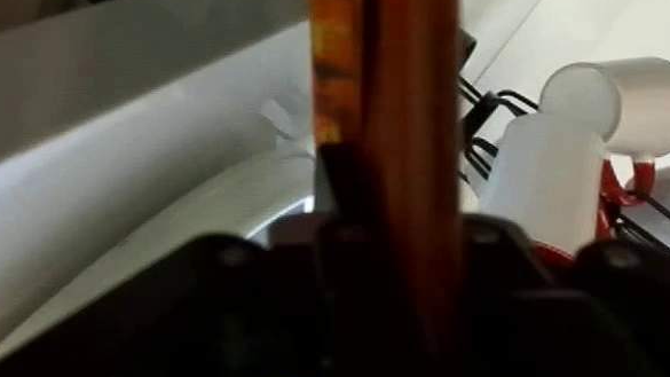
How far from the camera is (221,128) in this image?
311 millimetres

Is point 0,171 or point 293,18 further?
point 293,18

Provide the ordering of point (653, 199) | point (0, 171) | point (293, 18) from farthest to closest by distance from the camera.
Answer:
point (653, 199) > point (293, 18) > point (0, 171)

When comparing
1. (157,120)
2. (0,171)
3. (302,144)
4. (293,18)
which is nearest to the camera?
(0,171)

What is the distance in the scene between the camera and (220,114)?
30.1 cm

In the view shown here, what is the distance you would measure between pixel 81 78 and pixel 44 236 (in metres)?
0.047

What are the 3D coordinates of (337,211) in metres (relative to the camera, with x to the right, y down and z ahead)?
(0.000, 0.004, 0.144)

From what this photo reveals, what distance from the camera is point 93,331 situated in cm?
10.1

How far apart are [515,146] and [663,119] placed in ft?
0.460

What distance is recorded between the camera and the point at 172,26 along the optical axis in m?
0.272

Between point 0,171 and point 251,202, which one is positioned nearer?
point 0,171

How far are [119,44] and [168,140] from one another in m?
0.038

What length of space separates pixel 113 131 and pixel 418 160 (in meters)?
0.127

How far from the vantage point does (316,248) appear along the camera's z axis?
12.7cm

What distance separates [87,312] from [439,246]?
0.052m

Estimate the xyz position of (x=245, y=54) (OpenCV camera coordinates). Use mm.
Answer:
(-31, -47, 289)

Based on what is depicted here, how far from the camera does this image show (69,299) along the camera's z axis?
0.260 metres

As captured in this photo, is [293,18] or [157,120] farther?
[293,18]

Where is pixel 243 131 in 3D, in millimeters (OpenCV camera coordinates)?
(-37, -23, 335)

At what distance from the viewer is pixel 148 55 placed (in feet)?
0.827

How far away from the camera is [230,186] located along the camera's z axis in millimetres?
337

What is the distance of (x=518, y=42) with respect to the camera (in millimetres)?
1347

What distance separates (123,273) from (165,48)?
76mm
